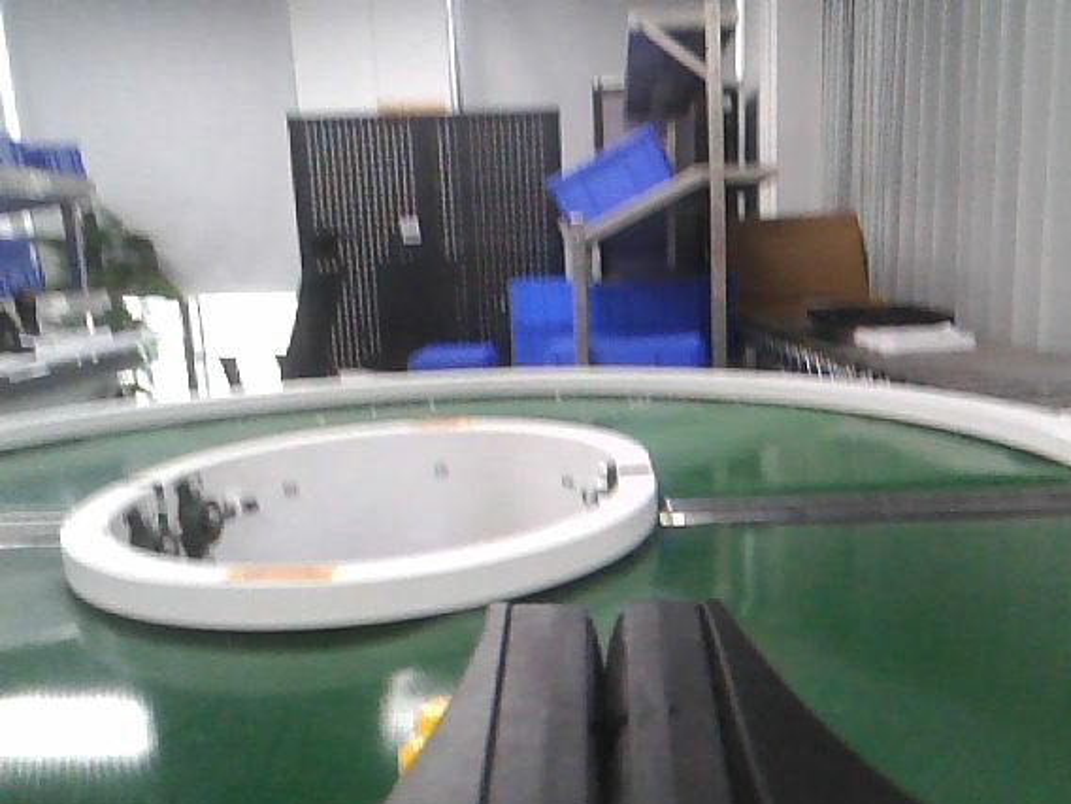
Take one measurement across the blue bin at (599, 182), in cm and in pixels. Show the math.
Physical size ≈ 34.0 cm
Opposite edges: (559, 205), (663, 148)
Size in the image = sqrt((663 - 559)^2 + (205 - 148)^2) = 119 px
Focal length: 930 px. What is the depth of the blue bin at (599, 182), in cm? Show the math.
Distance = focal length * physical size / size in the image = 930 * 34.0 / 119 = 265.7 cm
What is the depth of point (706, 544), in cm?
84.5
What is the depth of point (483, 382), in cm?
177.3
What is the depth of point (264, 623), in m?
0.675
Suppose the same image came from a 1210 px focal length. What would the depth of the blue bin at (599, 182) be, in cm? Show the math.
Distance = focal length * physical size / size in the image = 1210 * 34.0 / 119 = 345.7 cm
